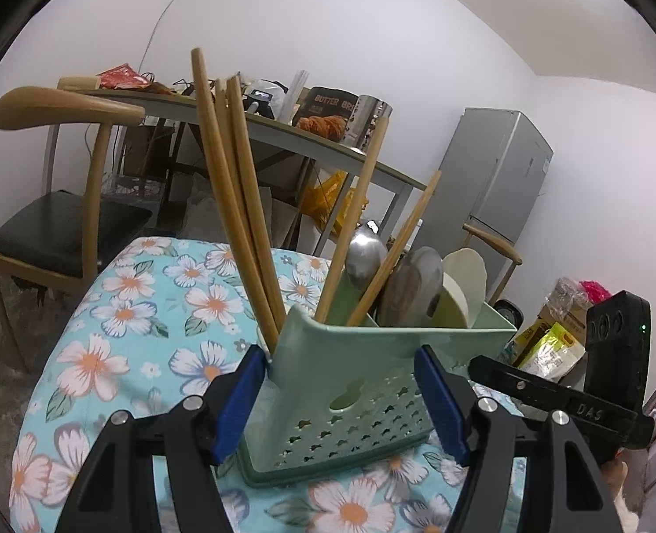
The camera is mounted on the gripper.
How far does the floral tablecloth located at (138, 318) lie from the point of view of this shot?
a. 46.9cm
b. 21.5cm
b
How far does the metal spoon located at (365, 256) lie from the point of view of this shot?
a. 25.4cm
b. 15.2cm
b
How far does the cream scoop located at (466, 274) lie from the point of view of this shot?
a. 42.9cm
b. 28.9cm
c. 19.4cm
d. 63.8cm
c
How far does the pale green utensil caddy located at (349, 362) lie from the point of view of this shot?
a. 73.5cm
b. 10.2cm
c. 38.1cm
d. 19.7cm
b
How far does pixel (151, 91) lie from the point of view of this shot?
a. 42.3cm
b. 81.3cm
a
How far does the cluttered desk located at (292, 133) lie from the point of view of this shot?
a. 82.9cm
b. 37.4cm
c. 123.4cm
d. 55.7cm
d
